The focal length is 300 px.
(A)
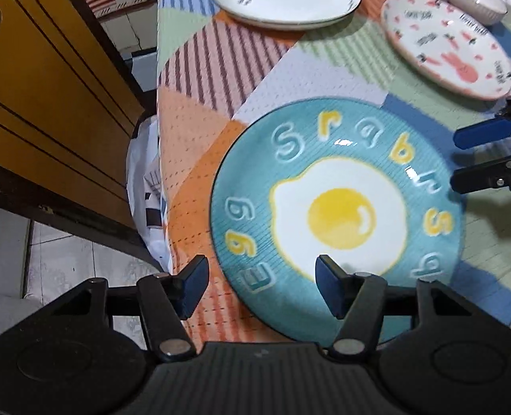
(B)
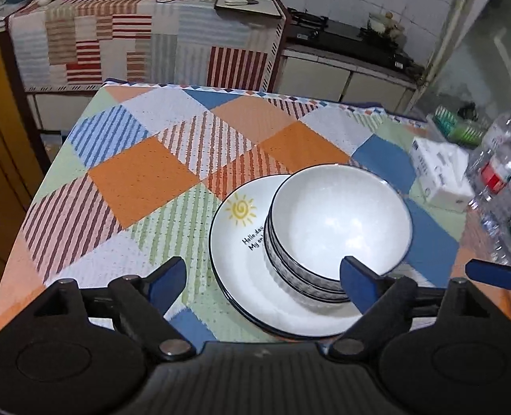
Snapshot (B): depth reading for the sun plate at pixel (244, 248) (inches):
13
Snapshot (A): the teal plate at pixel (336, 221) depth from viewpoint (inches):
9
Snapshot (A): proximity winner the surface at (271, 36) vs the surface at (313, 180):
surface at (313, 180)
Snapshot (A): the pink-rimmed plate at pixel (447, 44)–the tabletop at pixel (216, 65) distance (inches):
12
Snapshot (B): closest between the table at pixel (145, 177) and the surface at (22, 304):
surface at (22, 304)
